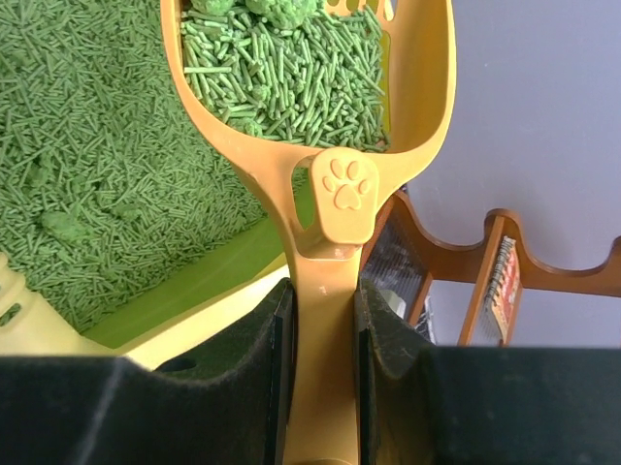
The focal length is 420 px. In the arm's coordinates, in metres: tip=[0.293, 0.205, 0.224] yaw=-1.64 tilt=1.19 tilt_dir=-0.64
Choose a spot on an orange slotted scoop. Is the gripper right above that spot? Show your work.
Orange slotted scoop: at (356, 178)
Spot straight below the gripper: (87, 269)
Error right in the image ≈ -0.022 m, after correcting for the viewing angle (in raw pixels, the point is right of the landing spot)
Error up in the image ≈ 0.034 m
Image right, in the arm's axes = (cos(yaw), sin(yaw)) = (cos(-1.64), sin(-1.64)) = (-0.069, -0.998)
Image up, in the arm's axes = (-sin(yaw), cos(yaw)) = (0.998, -0.069)
Move = error right × image right + error up × image up = -0.022 × (-0.069, -0.998) + 0.034 × (0.998, -0.069) = (0.035, 0.020) m
Target = tip + move = (0.293, 0.205) + (0.035, 0.020) = (0.328, 0.225) m
Distance to move = √(0.035² + 0.020²) = 0.040 m
Lined up (within 0.02 m)? 0.040 ≥ 0.02, so no
